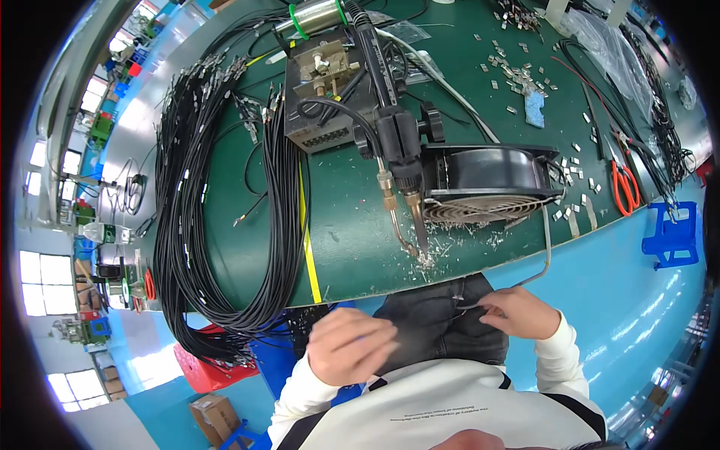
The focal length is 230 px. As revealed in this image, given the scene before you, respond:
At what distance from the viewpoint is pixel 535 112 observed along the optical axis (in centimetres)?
23.4

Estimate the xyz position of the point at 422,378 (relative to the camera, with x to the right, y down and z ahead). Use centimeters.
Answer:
(8.6, 24.7, 30.8)

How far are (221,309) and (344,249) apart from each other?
0.229 meters

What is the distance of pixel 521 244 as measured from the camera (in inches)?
9.21

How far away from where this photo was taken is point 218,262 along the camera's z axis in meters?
0.340

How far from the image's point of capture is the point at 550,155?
0.137m

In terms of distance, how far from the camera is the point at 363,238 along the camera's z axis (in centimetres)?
28.0

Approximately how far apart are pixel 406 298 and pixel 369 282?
17.9cm

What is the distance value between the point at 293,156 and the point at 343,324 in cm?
23.0

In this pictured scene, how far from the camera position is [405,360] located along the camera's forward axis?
1.364ft

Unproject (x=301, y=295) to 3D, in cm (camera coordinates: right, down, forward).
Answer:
(-9.0, 9.1, 28.9)

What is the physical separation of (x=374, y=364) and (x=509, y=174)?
0.228 m

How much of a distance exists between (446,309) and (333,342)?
280 millimetres

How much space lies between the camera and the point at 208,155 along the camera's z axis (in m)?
0.361

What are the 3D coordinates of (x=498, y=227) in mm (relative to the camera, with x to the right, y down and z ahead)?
(153, 1, 244)

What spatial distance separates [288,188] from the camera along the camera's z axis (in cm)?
29.6

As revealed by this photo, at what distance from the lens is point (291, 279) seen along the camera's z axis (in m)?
0.285
